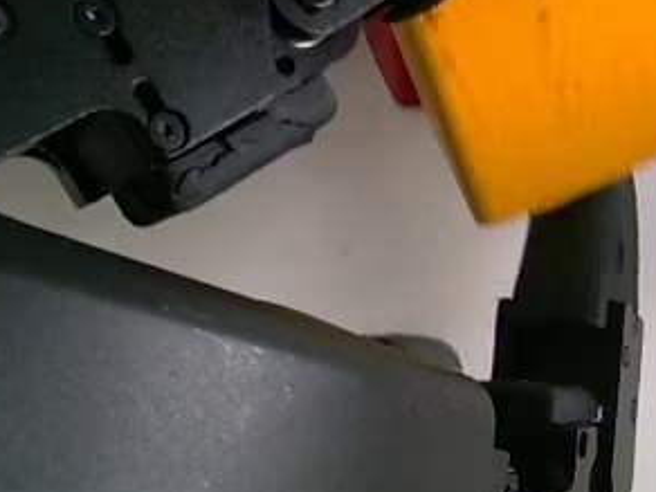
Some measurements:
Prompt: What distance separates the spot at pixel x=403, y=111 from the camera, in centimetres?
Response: Somewhere near 25.5 centimetres.

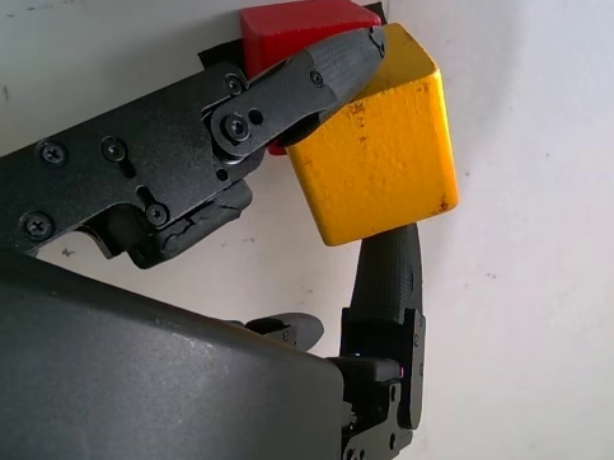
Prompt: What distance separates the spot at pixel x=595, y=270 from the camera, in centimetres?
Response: Somewhere near 36.5 centimetres.

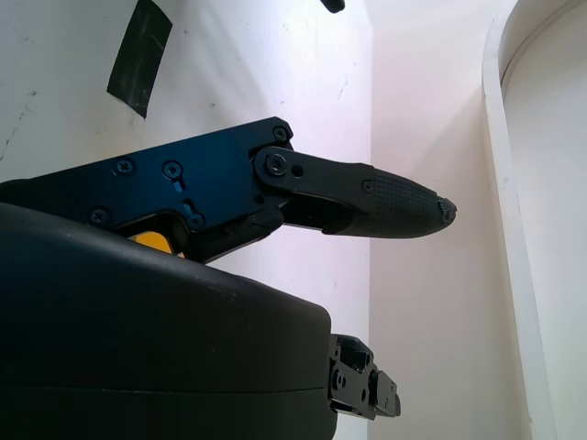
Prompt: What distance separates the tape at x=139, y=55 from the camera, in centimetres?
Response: Somewhere near 23.5 centimetres.

